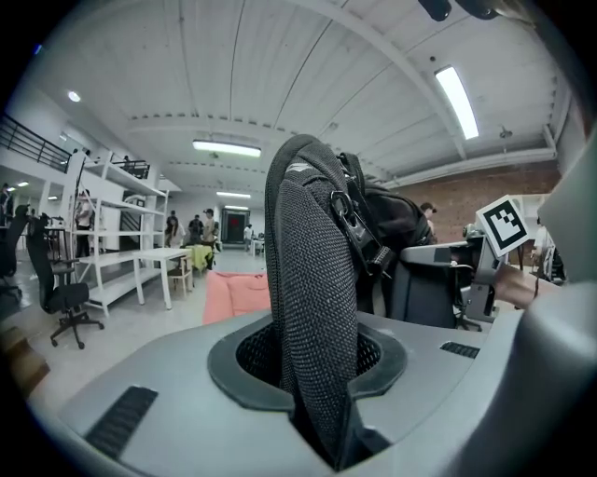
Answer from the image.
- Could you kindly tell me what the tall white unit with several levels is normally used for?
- It is a shelving unit, normally used for storing or displaying things.
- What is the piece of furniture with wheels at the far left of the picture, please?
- It is a black office chair.
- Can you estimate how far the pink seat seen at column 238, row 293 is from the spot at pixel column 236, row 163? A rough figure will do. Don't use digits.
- Three hundred sixty-nine centimetres
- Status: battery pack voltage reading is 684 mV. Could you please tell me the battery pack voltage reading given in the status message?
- The battery pack voltage reading is 684 mV.
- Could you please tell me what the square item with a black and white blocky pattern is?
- It is a printed fiducial marker, similar to a QR-style tag.
